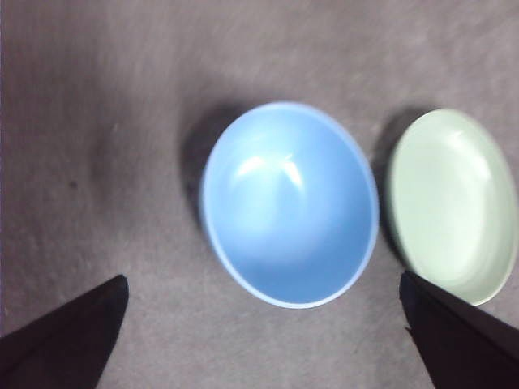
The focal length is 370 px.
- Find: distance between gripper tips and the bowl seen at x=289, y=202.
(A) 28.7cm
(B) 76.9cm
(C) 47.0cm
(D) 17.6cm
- D
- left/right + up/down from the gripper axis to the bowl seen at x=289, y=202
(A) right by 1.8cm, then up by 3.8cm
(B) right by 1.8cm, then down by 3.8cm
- B
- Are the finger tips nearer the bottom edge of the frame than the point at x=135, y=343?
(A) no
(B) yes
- A
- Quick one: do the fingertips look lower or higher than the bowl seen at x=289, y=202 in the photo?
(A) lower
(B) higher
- A
